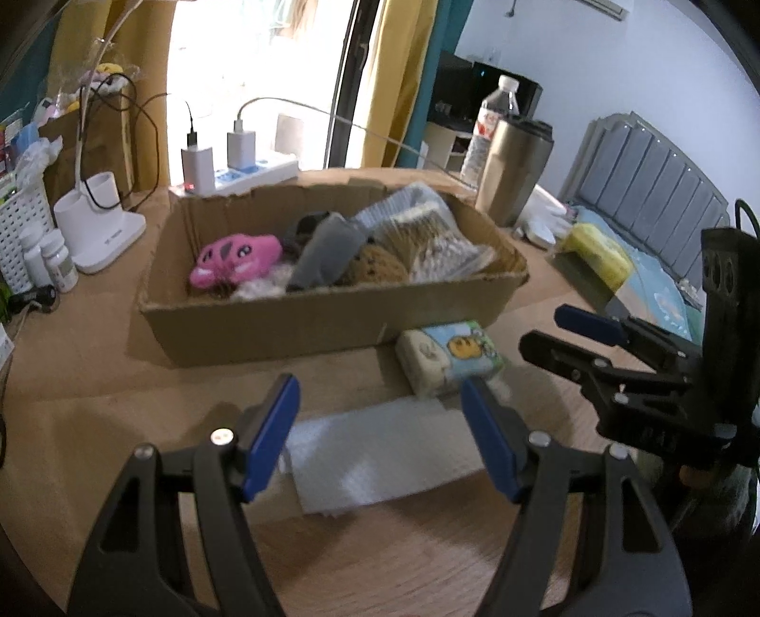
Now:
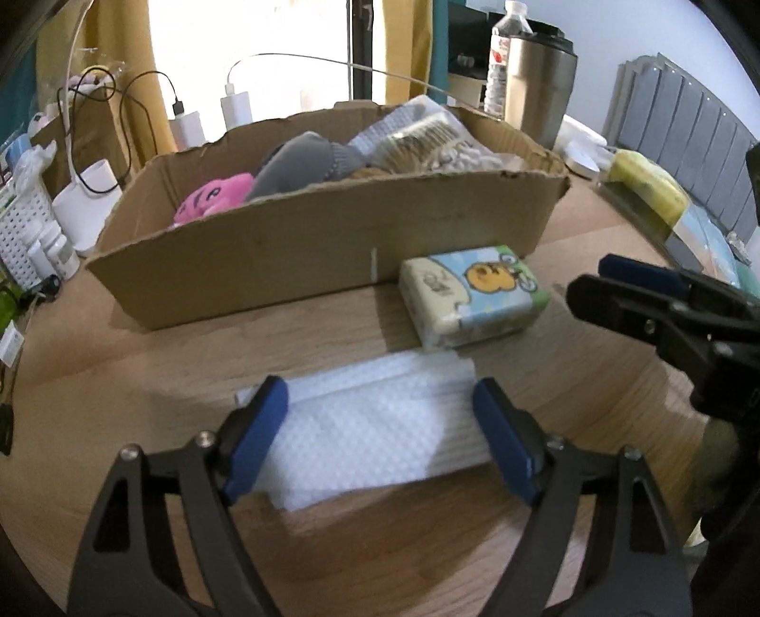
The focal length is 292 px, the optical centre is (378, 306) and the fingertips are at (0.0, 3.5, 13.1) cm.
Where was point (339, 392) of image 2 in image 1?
[352, 427]
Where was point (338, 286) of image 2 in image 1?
[350, 345]
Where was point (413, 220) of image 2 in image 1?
[417, 308]
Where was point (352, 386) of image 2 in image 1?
[362, 422]
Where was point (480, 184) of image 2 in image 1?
[467, 286]
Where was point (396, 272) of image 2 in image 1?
[395, 338]
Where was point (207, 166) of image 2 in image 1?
[231, 217]
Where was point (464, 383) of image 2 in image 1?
[447, 421]
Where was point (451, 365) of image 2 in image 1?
[436, 408]
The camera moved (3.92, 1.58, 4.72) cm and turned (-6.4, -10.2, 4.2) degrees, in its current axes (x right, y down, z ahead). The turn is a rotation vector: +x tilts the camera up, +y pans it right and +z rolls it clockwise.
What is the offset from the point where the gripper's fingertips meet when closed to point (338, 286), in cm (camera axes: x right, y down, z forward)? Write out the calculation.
In image 1: (350, 345)
Lens distortion: small
Without the rotation = (350, 345) rotated by (6.4, 10.2, -4.2) degrees = (404, 312)
Disparity in x = 404 − 338 = 66 px
Pixels from centre = 404 − 378 = 26 px
Depth = (focal length × move right − pixels from centre × move ahead) ÷ disparity = (292 × 3.92 − 26 × 4.72) ÷ 66 = (1144.64 − 122.72) ÷ 66 = 1021.92 ÷ 66 = 15.5 cm
Right of the camera = (x − centre x) × depth ÷ focal length = (338 − 378) × 15.5 ÷ 292 = -2.1 cm
Down from the camera = (y − centre y) × depth ÷ focal length = (286 − 306) × 15.5 ÷ 292 = -1.1 cm
From the fingertips = (right, down, depth) − fingertips = (-2.1, -1.1, 15.5) − (0.0, 3.5, 13.1) = (-2.1, -4.6, 2.4) cm
Between the fingers? no
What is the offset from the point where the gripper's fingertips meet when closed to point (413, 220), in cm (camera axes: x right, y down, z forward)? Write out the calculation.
In image 1: (417, 308)
Lens distortion: small
Without the rotation = (417, 308) rotated by (6.4, 10.2, -4.2) degrees = (471, 270)
Disparity in x = 471 − 413 = 58 px
Pixels from centre = 471 − 378 = 93 px
Depth = (focal length × move right − pixels from centre × move ahead) ÷ disparity = (292 × 3.92 − 93 × 4.72) ÷ 58 = (1144.64 − 438.96) ÷ 58 = 705.68 ÷ 58 = 12.2 cm
Right of the camera = (x − centre x) × depth ÷ focal length = (413 − 378) × 12.2 ÷ 292 = 1.5 cm
Down from the camera = (y − centre y) × depth ÷ focal length = (220 − 306) × 12.2 ÷ 292 = -3.6 cm
From the fingertips = (right, down, depth) − fingertips = (1.5, -3.6, 12.2) − (0.0, 3.5, 13.1) = (1.5, -7.1, -0.9) cm
Between the fingers? no
